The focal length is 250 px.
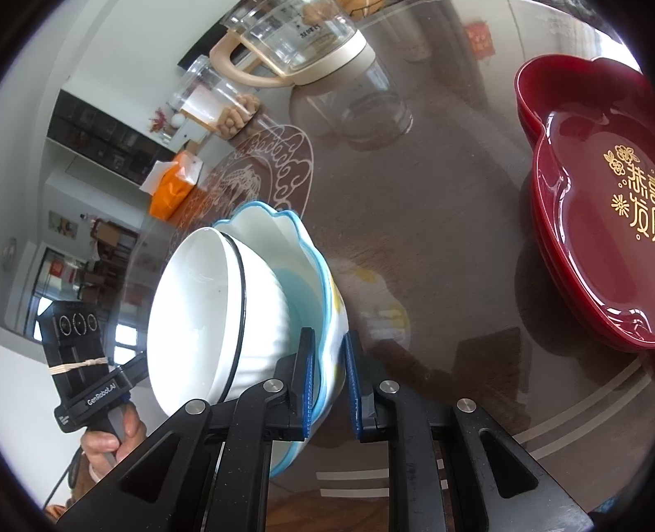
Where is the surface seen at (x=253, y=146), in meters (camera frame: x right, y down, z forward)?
(-0.106, -0.174, 0.330)

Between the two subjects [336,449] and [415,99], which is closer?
[336,449]

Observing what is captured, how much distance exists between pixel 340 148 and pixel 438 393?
7.98 inches

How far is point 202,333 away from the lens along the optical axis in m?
0.156

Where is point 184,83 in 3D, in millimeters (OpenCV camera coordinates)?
(-239, -311, 295)

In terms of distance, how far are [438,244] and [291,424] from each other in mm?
117

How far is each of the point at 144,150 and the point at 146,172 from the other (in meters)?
0.360

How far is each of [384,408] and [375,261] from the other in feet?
0.321

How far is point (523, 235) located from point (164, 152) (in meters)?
3.500

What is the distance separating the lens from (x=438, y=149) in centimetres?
15.2

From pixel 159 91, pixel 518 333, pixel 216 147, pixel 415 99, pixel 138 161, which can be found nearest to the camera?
pixel 518 333

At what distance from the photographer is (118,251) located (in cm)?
323.7

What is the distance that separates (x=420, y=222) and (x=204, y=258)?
0.136 meters

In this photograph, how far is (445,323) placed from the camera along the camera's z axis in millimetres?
117

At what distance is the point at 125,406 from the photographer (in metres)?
0.166

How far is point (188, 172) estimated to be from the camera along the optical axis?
0.424 meters

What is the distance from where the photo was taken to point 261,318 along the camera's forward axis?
0.101 metres

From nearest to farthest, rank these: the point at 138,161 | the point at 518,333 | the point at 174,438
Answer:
the point at 174,438 < the point at 518,333 < the point at 138,161

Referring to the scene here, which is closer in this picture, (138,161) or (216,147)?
(216,147)

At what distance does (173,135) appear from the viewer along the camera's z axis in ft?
7.733

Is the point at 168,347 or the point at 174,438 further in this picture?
the point at 168,347

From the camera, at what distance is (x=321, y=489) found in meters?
0.115

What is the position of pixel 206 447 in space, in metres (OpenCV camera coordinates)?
(-0.036, 0.054, 0.055)
